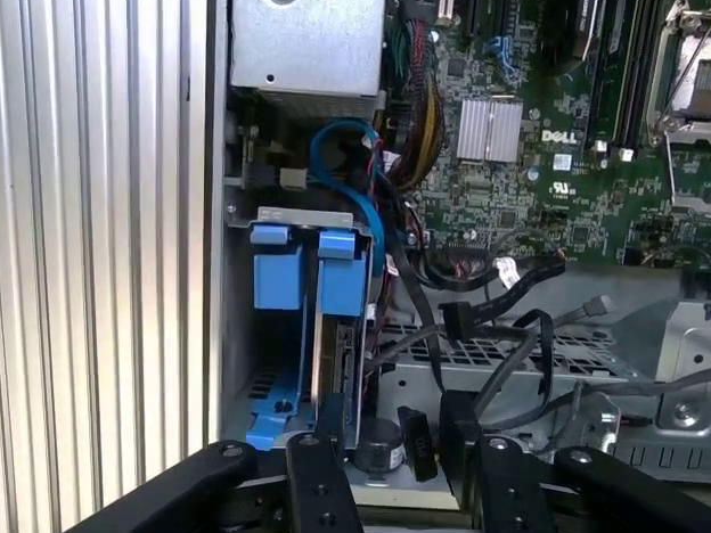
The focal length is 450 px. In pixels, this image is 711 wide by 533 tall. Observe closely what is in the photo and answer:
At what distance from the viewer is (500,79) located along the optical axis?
32.2 cm

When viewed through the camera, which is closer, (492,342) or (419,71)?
(419,71)

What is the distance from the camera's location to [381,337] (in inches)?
12.90

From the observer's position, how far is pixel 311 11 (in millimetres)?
184

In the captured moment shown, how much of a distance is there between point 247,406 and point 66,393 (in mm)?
235

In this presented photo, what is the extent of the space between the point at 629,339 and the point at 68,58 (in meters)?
0.459

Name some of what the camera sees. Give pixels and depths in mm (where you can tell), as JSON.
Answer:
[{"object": "black connector", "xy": [416, 441]}, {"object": "disk", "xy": [336, 357], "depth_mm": 222}]

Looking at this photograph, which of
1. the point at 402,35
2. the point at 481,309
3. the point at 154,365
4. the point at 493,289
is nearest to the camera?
the point at 481,309

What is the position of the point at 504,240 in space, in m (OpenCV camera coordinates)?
(0.114, -0.019, 0.343)

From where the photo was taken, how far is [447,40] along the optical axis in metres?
0.317

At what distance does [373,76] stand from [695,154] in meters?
0.284

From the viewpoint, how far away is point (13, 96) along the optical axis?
1.134 ft

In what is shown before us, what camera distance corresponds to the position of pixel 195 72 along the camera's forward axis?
0.347 metres

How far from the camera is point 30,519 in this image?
1.346 ft

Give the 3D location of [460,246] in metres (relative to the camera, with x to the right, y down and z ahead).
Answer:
(0.081, -0.015, 0.345)

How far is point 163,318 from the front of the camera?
1.250 feet

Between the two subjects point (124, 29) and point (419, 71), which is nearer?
point (419, 71)

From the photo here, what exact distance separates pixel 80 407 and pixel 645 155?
506mm
